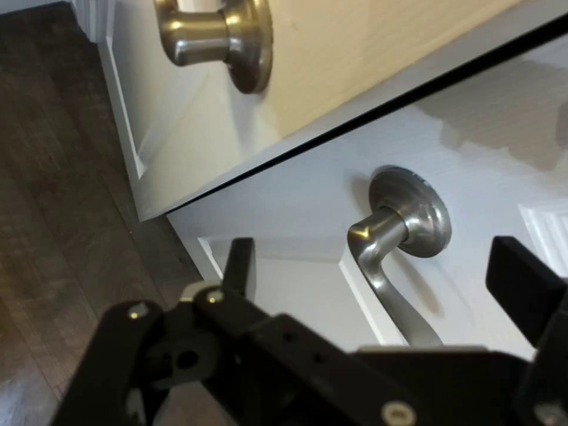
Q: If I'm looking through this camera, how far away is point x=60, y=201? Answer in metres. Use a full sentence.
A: Point x=60, y=201 appears at a camera distance of 1.057 m.
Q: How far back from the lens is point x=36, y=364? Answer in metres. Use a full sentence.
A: Relative to the camera, point x=36, y=364 sits at a depth of 1.016 m.
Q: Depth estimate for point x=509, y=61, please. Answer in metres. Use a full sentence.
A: Looking through the camera, point x=509, y=61 is about 0.182 m away.
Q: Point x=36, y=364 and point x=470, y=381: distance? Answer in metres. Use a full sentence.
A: Point x=470, y=381 lies at a distance from point x=36, y=364 of about 1.155 m.
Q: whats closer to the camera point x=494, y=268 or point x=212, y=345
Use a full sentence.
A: Of point x=494, y=268 and point x=212, y=345, the one in front from the camera's view is point x=212, y=345.
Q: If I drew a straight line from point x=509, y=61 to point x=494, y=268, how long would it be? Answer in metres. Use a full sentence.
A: The estimated distance from point x=494, y=268 to point x=509, y=61 is 0.091 m.
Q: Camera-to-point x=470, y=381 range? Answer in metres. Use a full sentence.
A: The scene depth at point x=470, y=381 is 0.087 m.
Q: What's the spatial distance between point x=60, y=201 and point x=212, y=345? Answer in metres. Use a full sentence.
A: Point x=60, y=201 and point x=212, y=345 are 1.079 m apart.
